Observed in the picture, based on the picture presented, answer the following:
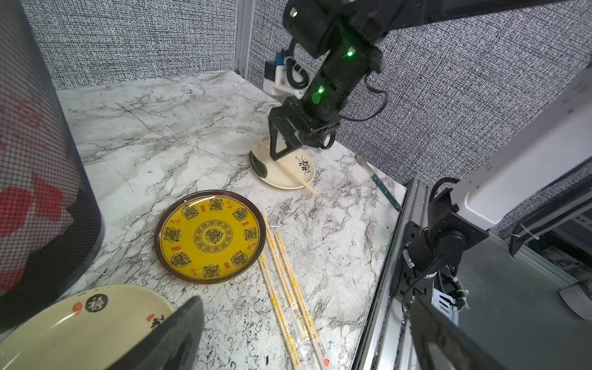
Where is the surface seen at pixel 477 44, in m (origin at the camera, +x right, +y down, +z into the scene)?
(0.381, -0.295, 0.452)

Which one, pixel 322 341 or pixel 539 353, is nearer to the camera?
pixel 322 341

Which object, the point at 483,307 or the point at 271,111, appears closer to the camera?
the point at 271,111

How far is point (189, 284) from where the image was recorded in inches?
10.33

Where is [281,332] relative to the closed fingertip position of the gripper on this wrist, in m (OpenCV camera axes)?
(-0.027, 0.119, 0.165)

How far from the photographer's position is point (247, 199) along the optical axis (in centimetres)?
35.5

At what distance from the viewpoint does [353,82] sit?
27.1 centimetres

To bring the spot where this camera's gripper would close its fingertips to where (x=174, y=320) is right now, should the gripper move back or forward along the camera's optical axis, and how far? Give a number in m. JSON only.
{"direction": "back", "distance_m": 0.020}

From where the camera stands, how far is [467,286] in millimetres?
415

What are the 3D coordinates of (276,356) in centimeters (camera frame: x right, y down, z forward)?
(-3.1, 18.6, 24.3)

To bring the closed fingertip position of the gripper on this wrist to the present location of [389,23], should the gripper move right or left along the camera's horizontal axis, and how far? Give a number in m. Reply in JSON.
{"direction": "right", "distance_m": 0.090}

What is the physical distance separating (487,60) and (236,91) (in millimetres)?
628

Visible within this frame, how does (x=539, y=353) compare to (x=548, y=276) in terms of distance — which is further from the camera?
(x=548, y=276)

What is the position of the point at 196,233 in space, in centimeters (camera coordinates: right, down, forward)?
(-15.6, 6.2, 30.3)

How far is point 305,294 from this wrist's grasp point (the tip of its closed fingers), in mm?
225

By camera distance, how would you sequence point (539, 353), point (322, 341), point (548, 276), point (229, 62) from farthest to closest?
point (229, 62)
point (548, 276)
point (539, 353)
point (322, 341)

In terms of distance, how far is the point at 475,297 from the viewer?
40.4 cm

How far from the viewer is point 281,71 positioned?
11.99 inches

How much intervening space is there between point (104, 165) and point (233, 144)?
0.217m

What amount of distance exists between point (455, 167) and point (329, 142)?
0.360 metres

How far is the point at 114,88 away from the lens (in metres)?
0.451

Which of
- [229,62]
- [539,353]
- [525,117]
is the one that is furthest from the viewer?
[229,62]

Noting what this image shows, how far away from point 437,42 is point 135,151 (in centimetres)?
67.3

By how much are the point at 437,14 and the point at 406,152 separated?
18.09 inches

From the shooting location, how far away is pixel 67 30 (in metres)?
0.396

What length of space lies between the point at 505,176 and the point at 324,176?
12.36 inches

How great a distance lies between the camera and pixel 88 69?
1.443 feet
